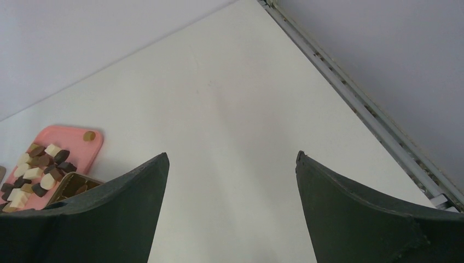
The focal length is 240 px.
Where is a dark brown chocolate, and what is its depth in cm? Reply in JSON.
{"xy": [62, 155], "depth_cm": 54.1}
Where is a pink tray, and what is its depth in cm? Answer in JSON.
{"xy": [63, 136], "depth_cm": 58.5}
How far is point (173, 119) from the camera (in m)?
0.515
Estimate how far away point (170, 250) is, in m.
0.381
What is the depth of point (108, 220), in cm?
7.7
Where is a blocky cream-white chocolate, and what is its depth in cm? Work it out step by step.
Position in the image: (33, 173)
Opposite edges: (23, 176), (43, 171)
Span in the image = √((43 − 23)² + (176 − 171)²) = 21 px
True span ≈ 4.4 cm
Distance = focal length × true span / span in the image = 240 × 4.4 / 21 = 50.3 cm
